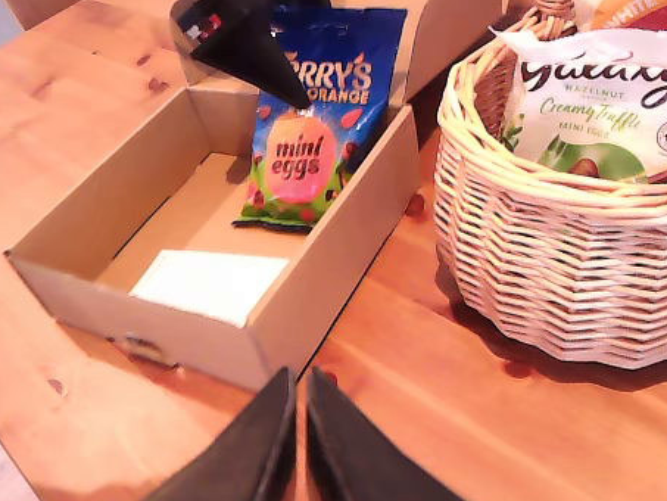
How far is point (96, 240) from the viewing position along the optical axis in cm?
47.0

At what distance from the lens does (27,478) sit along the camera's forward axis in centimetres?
37.0

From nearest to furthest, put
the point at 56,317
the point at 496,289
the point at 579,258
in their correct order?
the point at 579,258
the point at 496,289
the point at 56,317

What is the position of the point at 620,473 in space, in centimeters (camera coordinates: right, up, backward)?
(12.8, -10.0, -30.9)

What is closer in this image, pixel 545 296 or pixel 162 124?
pixel 545 296

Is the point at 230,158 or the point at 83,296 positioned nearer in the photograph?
the point at 83,296

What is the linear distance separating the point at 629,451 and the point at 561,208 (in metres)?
0.126

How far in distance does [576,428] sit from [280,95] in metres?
0.266

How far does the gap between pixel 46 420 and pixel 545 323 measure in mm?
293

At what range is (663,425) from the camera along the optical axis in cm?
32.1

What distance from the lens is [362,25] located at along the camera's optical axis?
1.430 ft

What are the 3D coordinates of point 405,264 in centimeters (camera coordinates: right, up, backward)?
(4.6, -0.9, -42.9)

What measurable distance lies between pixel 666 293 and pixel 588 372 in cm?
7.9

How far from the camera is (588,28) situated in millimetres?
370

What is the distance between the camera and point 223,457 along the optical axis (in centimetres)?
9.3

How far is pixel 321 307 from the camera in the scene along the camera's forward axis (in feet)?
1.254

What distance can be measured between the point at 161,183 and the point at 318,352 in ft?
0.696

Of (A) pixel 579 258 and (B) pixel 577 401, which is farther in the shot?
(B) pixel 577 401

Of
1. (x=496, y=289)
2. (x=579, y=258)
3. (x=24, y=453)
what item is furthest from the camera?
(x=24, y=453)

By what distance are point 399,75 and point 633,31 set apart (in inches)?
6.50

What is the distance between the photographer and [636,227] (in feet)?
0.857

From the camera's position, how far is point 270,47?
42.6 centimetres

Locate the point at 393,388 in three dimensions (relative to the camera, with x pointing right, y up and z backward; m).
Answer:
(0.033, -0.075, -0.365)
